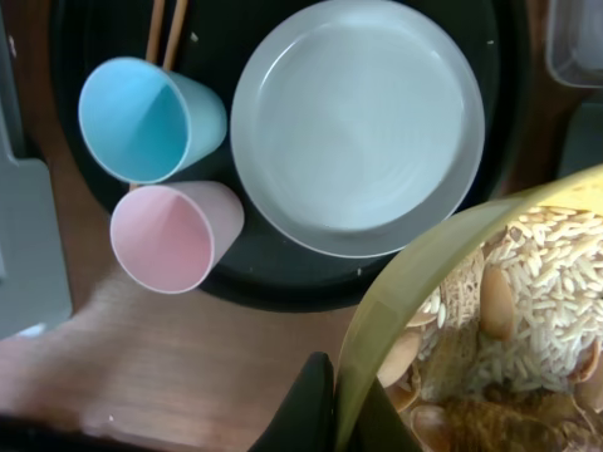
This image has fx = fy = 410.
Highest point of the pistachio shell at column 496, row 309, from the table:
0.20 m
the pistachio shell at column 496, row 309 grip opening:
0.01 m
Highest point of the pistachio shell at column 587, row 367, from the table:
0.20 m
